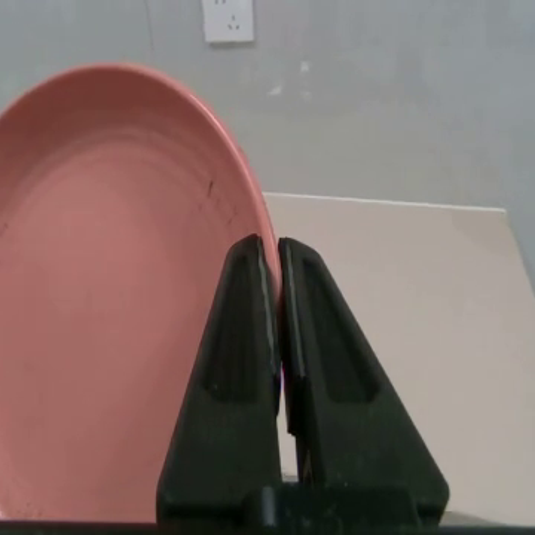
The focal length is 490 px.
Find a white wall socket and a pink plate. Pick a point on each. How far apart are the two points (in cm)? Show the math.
White wall socket: at (226, 24), depth: about 79.5 cm
Pink plate: at (104, 201), depth: about 17.1 cm
Difference in the image plane: about 38.0 cm
Depth difference = 79.5 - 17.1 = 62.4 cm
Straight-line distance = sqrt(difference in the image plane^2 + depth difference^2) = sqrt(38.0^2 + 62.4^2) = 73.1 cm
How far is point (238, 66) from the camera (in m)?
0.821
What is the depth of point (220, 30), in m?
0.802
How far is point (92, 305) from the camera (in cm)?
17.1
